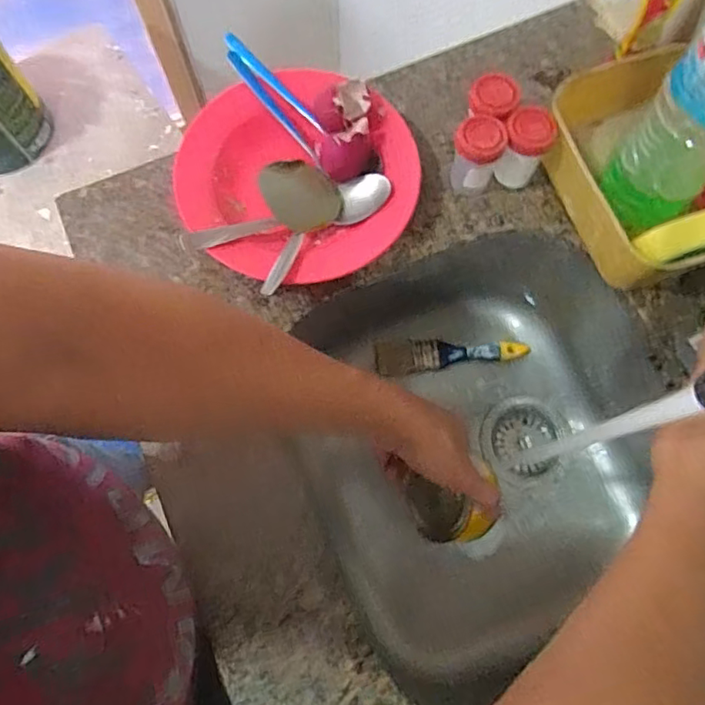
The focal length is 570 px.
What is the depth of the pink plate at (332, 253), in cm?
52.6
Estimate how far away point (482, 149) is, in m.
0.50
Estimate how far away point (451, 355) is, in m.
0.71
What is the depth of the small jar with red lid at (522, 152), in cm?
52.3
